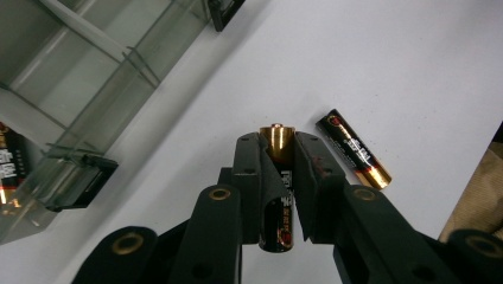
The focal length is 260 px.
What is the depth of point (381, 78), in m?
0.16
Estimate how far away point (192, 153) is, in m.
0.14
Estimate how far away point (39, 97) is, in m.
0.14
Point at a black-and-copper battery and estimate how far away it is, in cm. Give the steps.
Position in the image: (374, 176)
Edges: (324, 116), (383, 187)
Size in pixels = sqrt((383 - 324)**2 + (187 - 116)**2) = 92 px
True size ~ 4.8 cm
Distance = focal length * true size / size in pixels = 260 * 4.8 / 92 = 13.6 cm
